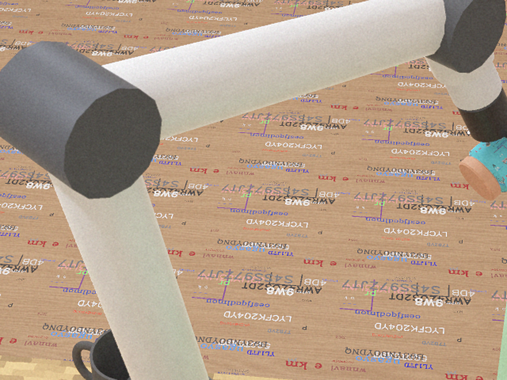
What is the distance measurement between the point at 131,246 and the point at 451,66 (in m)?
0.438

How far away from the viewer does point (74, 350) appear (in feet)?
4.338

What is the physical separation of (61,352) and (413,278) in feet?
2.709

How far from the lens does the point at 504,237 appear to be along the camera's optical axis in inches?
114.53

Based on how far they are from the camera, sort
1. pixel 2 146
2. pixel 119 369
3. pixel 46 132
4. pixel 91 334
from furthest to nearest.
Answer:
1. pixel 2 146
2. pixel 91 334
3. pixel 119 369
4. pixel 46 132

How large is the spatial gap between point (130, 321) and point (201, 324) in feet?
5.479

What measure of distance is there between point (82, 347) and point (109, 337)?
31 millimetres

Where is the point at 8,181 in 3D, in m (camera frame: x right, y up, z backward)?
(-0.646, 0.022, -3.160)

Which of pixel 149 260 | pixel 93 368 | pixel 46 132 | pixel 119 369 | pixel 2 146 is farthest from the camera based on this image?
pixel 2 146

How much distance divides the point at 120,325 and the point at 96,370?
231 mm

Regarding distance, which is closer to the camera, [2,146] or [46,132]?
[46,132]

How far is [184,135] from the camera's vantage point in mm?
3306

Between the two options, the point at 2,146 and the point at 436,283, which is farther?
the point at 2,146

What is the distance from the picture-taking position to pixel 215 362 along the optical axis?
2.600 meters

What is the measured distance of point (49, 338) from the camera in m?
2.677

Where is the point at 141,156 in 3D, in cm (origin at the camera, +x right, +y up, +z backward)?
(-8.6, 2.6, -91.7)

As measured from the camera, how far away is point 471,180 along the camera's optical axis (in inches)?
55.75

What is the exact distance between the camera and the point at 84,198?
93.3 centimetres

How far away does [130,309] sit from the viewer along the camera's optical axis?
3.361 ft

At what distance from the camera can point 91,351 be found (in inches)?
50.55

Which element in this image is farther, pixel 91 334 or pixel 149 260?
pixel 91 334

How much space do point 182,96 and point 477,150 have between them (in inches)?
21.54

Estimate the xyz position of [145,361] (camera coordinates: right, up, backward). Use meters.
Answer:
(-0.097, -0.154, -1.076)
